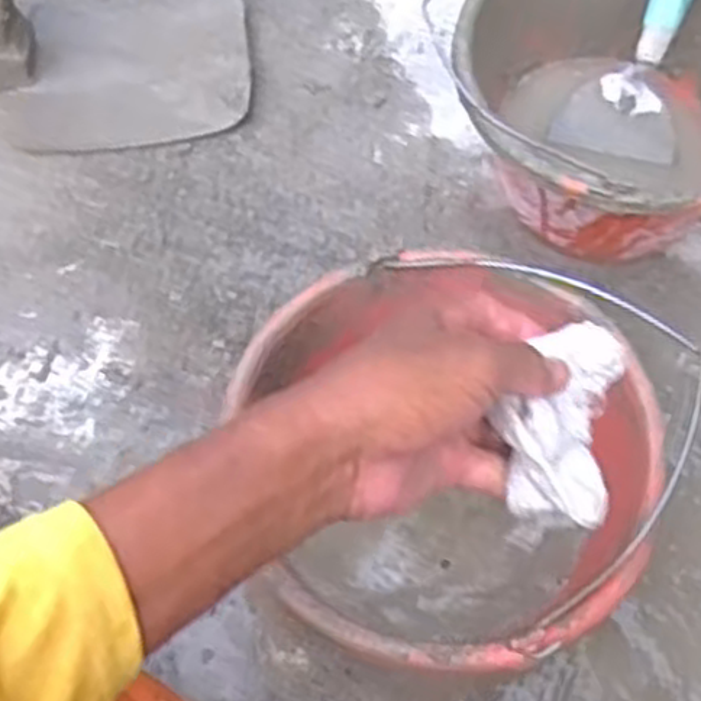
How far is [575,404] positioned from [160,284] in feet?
1.335

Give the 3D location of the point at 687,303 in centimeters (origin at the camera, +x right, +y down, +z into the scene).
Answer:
(26.7, -3.7, 77.7)

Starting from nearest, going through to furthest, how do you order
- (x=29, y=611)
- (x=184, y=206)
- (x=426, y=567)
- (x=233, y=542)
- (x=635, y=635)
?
1. (x=29, y=611)
2. (x=233, y=542)
3. (x=426, y=567)
4. (x=635, y=635)
5. (x=184, y=206)

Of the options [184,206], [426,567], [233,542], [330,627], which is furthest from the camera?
[184,206]

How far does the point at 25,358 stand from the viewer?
745mm

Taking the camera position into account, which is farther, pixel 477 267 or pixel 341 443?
pixel 477 267

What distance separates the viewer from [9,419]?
72.1cm

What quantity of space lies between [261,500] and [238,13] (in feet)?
2.133

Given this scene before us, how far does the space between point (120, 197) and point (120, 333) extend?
13.2 cm

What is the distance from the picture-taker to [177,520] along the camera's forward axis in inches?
13.48

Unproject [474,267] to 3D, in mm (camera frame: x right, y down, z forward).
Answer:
(75, -50, 599)

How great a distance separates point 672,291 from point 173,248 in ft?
1.300

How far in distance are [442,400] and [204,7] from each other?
2.106ft

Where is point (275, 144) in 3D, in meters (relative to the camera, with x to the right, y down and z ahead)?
(-0.062, -0.173, 0.844)

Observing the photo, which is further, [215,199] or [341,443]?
[215,199]

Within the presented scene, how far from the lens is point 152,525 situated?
339mm

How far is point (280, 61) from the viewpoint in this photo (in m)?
0.896

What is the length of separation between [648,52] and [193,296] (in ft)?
1.254

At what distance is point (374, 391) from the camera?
0.368 meters

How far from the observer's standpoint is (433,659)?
0.485 metres

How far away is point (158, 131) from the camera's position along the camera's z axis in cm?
85.3

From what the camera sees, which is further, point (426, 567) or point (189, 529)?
point (426, 567)

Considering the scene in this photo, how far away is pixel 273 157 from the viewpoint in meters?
0.839
